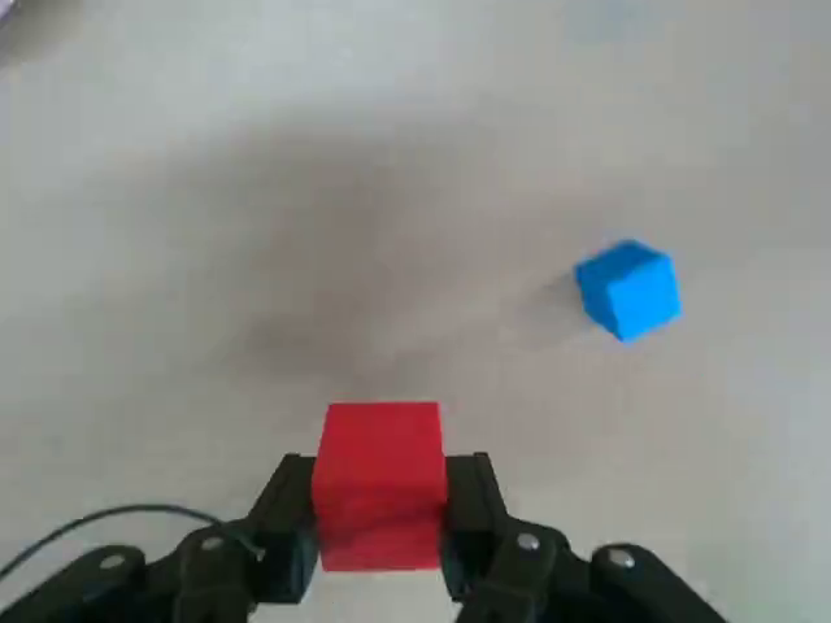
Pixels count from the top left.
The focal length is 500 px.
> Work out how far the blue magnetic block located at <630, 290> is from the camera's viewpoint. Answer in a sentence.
As far as I can tell, the blue magnetic block located at <630, 290> is 24.5 cm from the camera.
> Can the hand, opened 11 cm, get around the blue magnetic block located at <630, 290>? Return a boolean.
True
